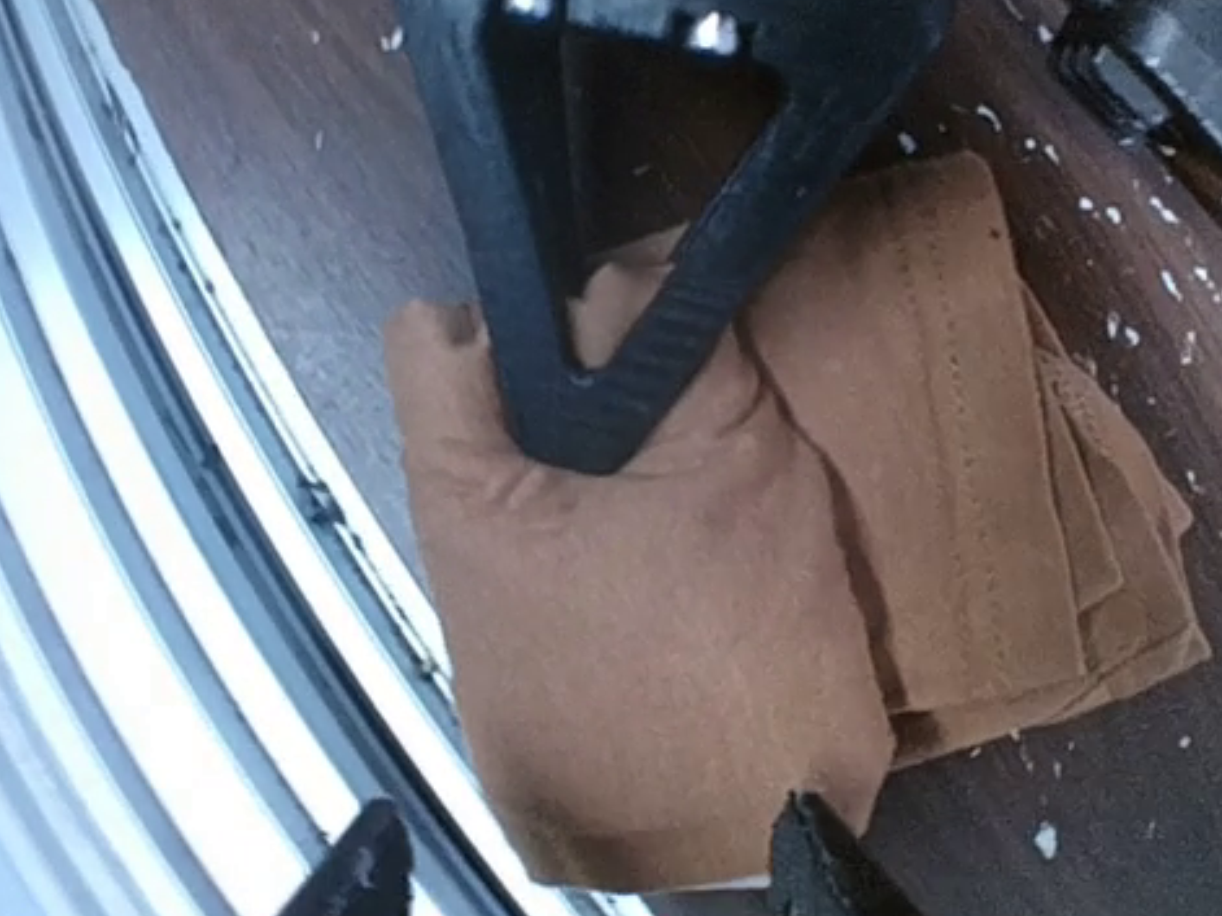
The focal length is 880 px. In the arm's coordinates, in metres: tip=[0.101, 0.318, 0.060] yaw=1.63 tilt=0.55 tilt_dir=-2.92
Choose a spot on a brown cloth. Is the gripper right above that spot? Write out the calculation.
Brown cloth: pixel (886, 548)
Spot straight below the gripper: (604, 792)
Error right in the image ≈ 0.039 m
Error up in the image ≈ 0.032 m
Image right, in the arm's axes = (cos(yaw), sin(yaw)) = (cos(1.63), sin(1.63)) = (-0.059, 0.998)
Image up, in the arm's axes = (-sin(yaw), cos(yaw)) = (-0.998, -0.059)
Move = error right · image right + error up · image up = 0.039 · (-0.059, 0.998) + 0.032 · (-0.998, -0.059) = (-0.034, 0.037) m
Target = tip + move = (0.101, 0.318) + (-0.034, 0.037) = (0.067, 0.355) m
Length of the move = √((-0.034)² + 0.037²) = 0.050 m
Lined up (within 0.02 m)? 0.050 ≥ 0.02, so no
